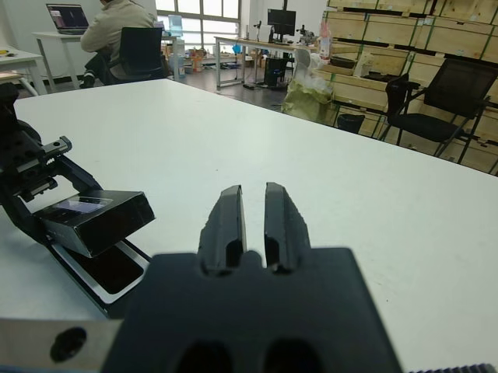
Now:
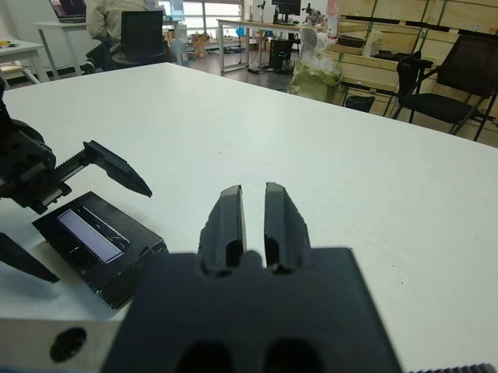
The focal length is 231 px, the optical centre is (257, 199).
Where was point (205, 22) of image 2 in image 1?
[203, 39]
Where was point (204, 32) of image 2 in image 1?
[201, 47]
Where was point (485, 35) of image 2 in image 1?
[469, 59]
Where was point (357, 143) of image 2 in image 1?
[347, 163]
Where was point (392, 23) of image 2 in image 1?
[381, 46]
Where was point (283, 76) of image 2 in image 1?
[277, 92]
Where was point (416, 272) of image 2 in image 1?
[400, 290]
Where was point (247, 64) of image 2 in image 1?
[242, 80]
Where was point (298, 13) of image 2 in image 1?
[292, 34]
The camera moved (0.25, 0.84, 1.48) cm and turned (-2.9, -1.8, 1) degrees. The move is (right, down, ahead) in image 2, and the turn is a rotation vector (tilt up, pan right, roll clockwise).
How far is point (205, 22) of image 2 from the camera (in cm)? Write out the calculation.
In image 1: (203, 39)
Lens distortion: small
Corrected for the turn = (203, 39) rotated by (2.9, 1.8, -1) degrees = (206, 23)
Disparity in x = 206 - 205 = 1 px, too small to triangulate
Estimated depth: about 421.5 cm
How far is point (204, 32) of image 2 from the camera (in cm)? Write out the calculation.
In image 1: (201, 47)
Lens distortion: small
Corrected for the turn = (201, 47) rotated by (2.9, 1.8, -1) degrees = (204, 32)
Disparity in x = 204 - 204 = 0 px, too small to triangulate
Estimated depth: about 425.0 cm
